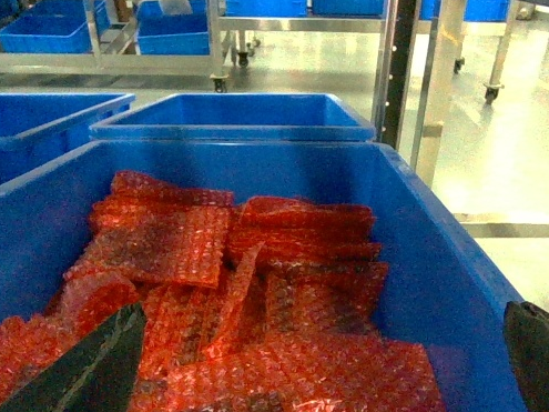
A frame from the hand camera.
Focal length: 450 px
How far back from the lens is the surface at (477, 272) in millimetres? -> approx. 234 millimeters
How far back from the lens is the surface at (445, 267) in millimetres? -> approx. 275 millimeters
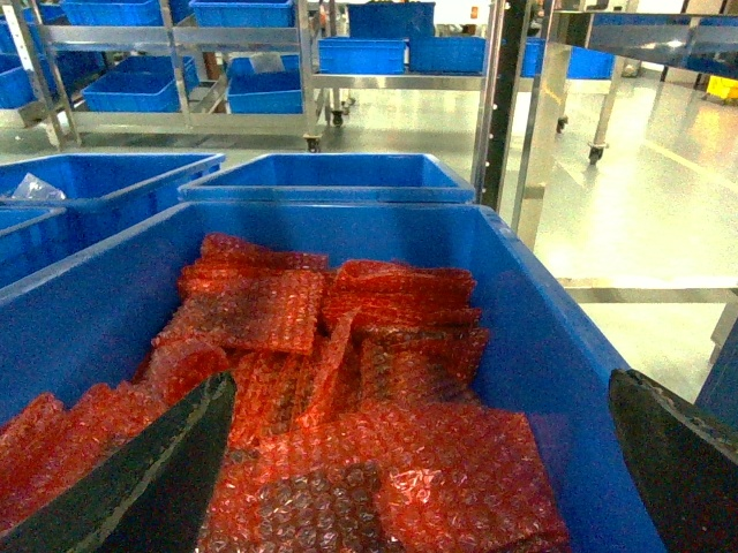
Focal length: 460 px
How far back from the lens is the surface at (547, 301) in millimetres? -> approx. 283 millimeters
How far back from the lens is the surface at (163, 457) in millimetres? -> approx. 71 millimeters
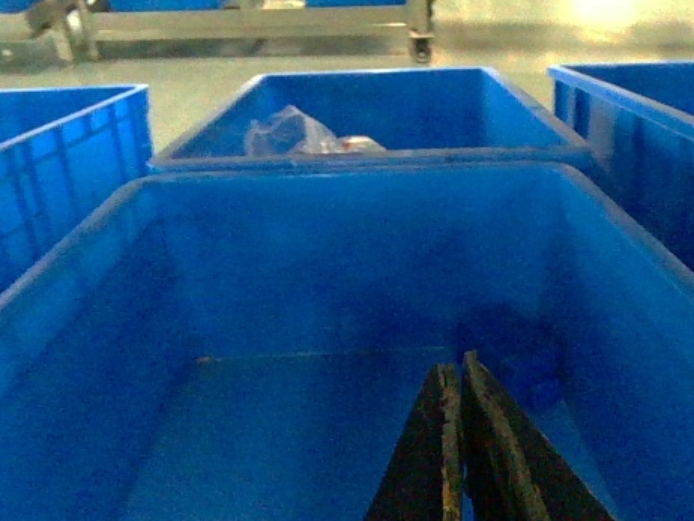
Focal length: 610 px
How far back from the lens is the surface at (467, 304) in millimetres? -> approx. 482 millimeters
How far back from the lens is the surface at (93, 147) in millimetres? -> approx. 762 millimeters
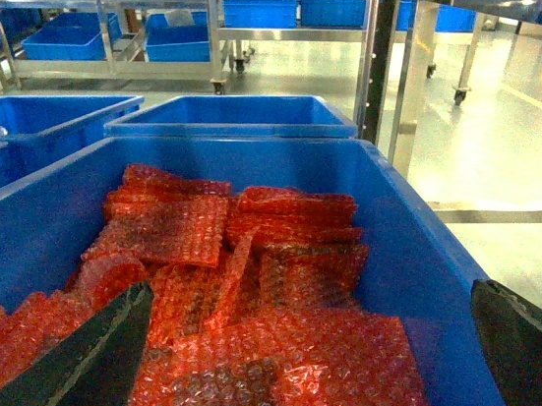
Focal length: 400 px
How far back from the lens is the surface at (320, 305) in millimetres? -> approx. 371 millimeters
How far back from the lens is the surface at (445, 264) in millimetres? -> approx. 233 millimeters
